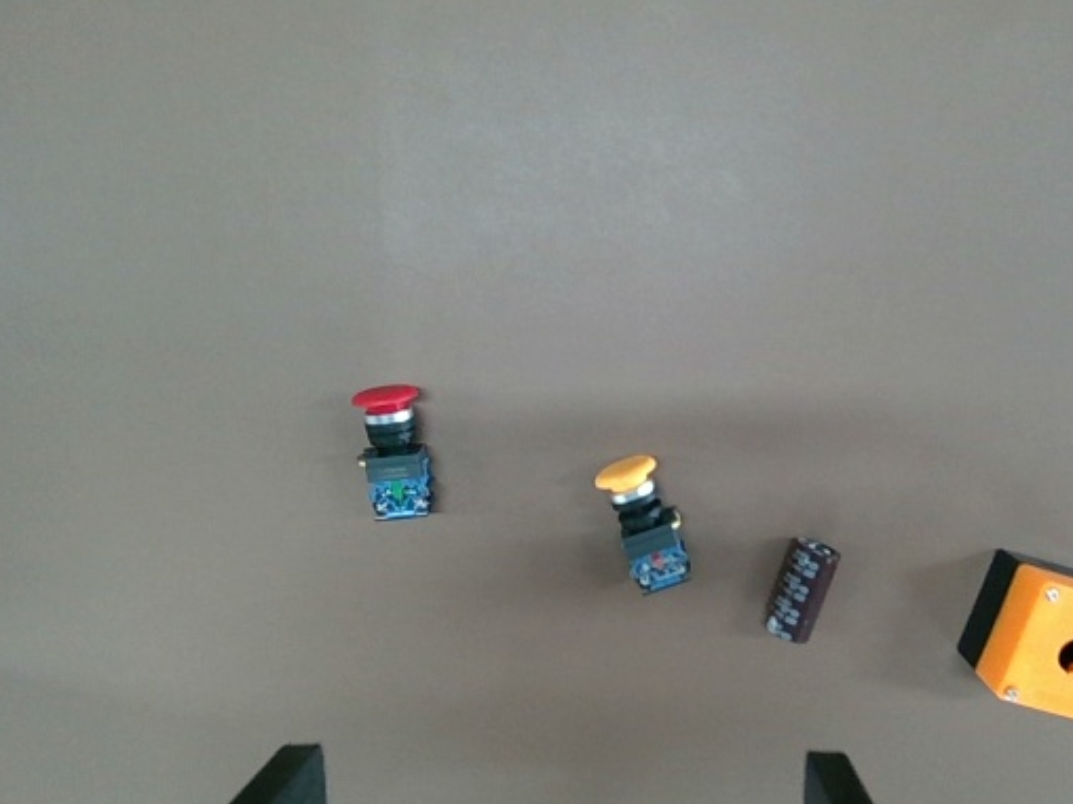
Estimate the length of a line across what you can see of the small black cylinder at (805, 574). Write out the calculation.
Physical span: about 6.5 cm
Endpoints: (782, 637), (818, 540)
Span in the image = sqrt((818 - 782)^2 + (637 - 540)^2) = 103 px
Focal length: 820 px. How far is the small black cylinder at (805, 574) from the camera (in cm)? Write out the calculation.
Depth = focal length * physical span / span in the image = 820 * 6.5 / 103 = 51.7 cm
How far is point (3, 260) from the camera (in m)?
0.486
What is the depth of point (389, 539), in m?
0.527
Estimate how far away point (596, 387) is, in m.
0.505
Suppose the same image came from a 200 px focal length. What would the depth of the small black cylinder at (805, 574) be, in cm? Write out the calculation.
Depth = focal length * physical span / span in the image = 200 * 6.5 / 103 = 12.6 cm
